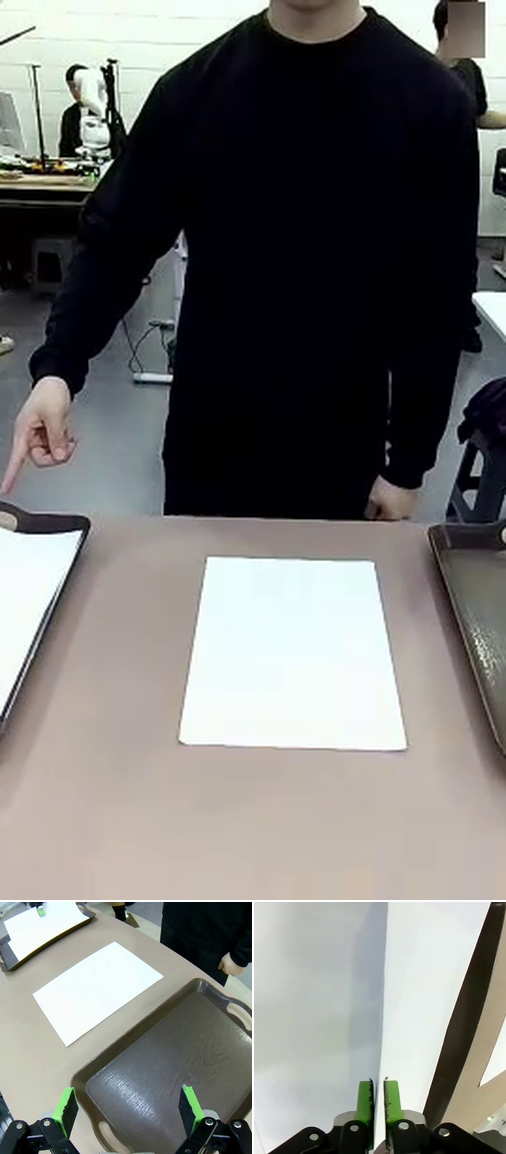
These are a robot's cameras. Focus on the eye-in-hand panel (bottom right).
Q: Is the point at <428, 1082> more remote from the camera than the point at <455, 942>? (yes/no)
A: yes
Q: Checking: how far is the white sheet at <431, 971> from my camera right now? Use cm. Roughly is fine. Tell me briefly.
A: Around 23 cm.
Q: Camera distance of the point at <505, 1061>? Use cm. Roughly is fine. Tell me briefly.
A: Close to 51 cm.
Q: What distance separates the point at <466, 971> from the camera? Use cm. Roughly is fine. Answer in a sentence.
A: It's roughly 26 cm from the lens.
